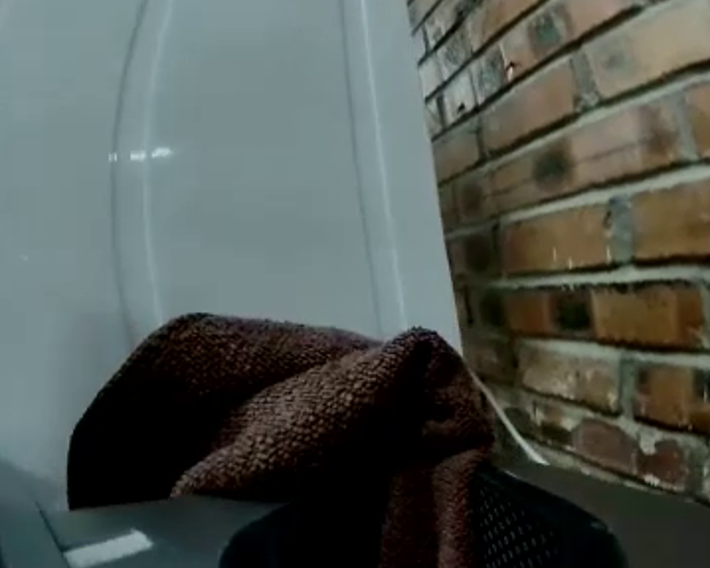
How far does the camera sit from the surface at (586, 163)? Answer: roughly 17.4 cm
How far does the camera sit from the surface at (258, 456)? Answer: roughly 7.0 cm
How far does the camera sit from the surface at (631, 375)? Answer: roughly 15.4 cm
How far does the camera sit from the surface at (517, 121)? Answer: roughly 22.9 cm
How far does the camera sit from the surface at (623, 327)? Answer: roughly 15.9 cm
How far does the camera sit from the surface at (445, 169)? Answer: roughly 33.9 cm
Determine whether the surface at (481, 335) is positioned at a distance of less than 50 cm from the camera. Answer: yes
